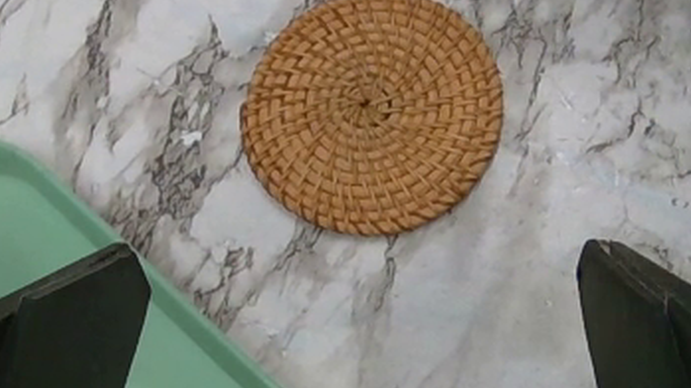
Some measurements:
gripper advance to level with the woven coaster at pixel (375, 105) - 140 millimeters
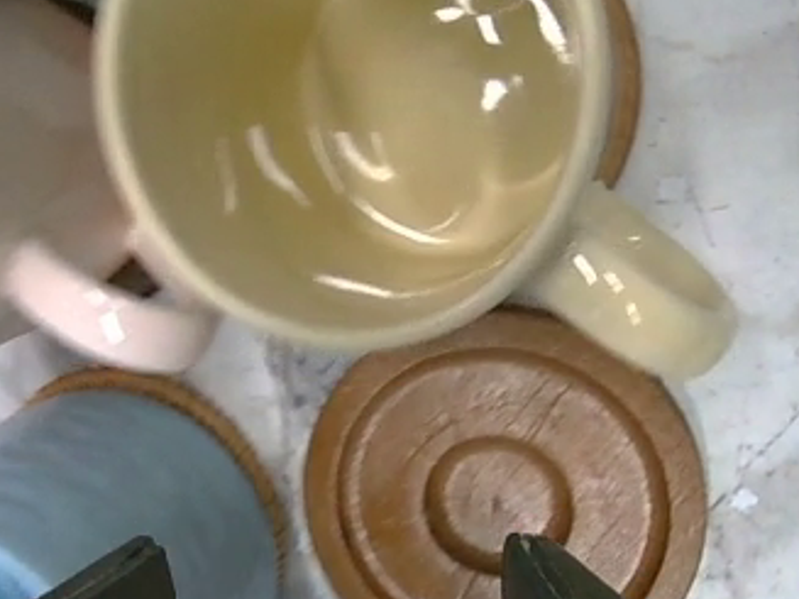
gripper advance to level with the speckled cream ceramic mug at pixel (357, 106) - 133 millimeters
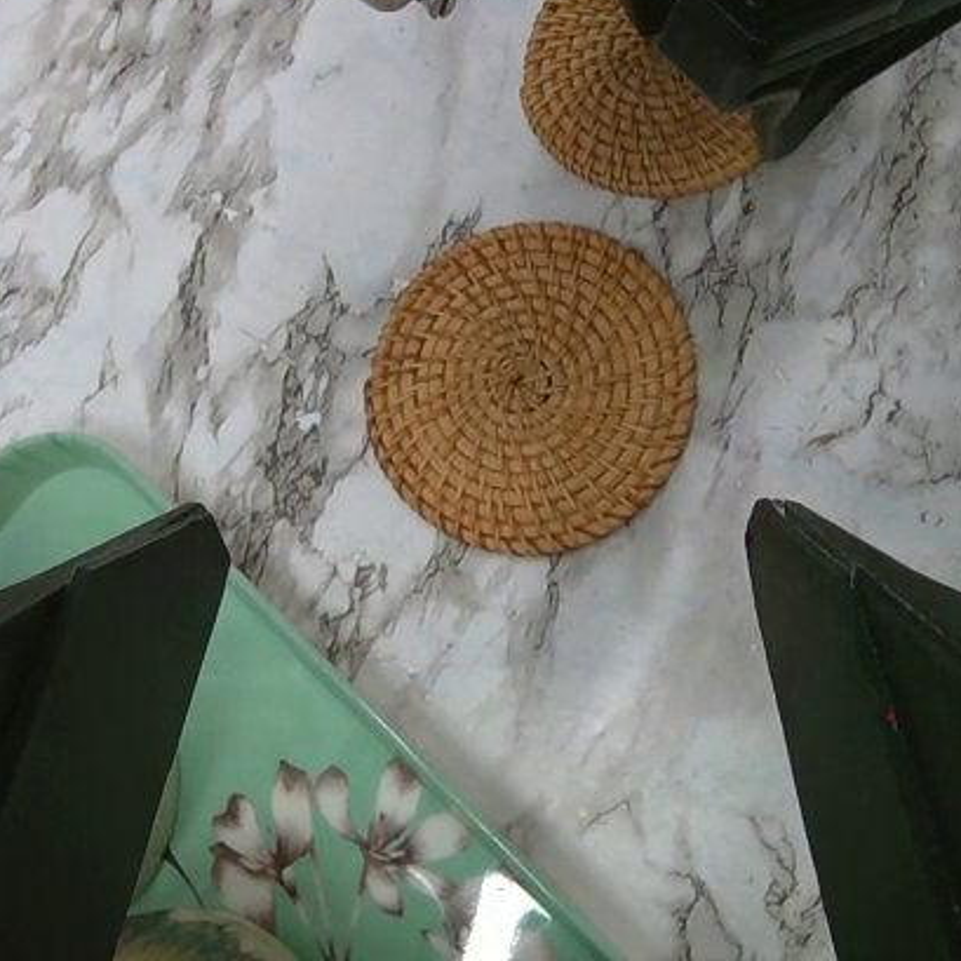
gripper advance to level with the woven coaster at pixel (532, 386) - 111 millimeters
